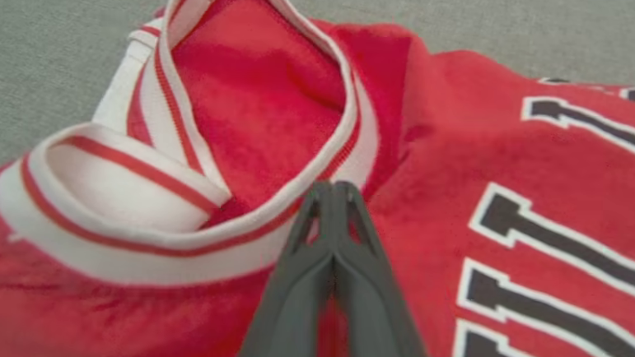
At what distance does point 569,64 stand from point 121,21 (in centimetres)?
21.4

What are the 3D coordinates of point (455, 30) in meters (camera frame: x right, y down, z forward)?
(0.067, -0.072, 0.190)

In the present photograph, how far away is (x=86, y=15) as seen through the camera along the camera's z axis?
0.666 ft

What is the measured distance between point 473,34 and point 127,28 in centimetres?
16.7

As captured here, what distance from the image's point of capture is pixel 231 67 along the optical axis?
0.492 ft

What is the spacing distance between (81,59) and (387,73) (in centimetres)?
14.0

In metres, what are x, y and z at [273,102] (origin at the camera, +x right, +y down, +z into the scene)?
(-0.016, -0.028, 0.147)

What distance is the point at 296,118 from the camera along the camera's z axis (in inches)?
5.67

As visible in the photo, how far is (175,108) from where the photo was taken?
0.428ft

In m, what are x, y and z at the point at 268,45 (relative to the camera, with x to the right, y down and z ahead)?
(-0.018, -0.050, 0.149)

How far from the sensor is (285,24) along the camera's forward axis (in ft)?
0.509

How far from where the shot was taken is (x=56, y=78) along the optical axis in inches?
7.05

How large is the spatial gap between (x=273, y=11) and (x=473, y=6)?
110 millimetres

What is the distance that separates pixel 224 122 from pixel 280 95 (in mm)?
23

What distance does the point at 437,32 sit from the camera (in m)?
0.189

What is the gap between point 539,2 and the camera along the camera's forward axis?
20.5 cm

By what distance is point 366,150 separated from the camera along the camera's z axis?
0.128m

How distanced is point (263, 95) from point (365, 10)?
88 mm
